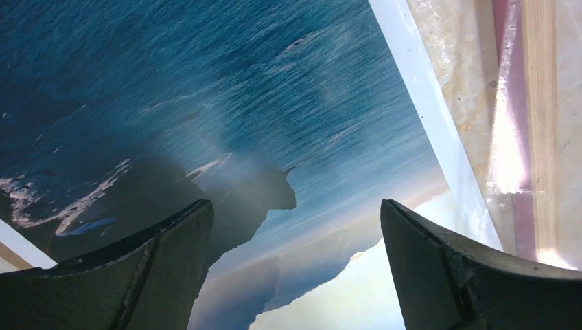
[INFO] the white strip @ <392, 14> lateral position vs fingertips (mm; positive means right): +50
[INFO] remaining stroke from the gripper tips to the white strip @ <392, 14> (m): 0.076
